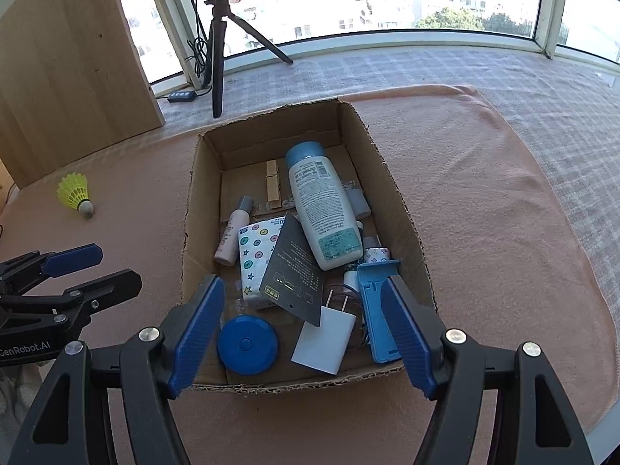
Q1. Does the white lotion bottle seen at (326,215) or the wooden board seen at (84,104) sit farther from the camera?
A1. The wooden board

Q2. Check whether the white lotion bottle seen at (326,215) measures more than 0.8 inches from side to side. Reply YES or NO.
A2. YES

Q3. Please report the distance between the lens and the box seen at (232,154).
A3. Roughly 12.7 inches

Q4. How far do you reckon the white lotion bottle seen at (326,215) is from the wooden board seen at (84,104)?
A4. Roughly 19.9 inches

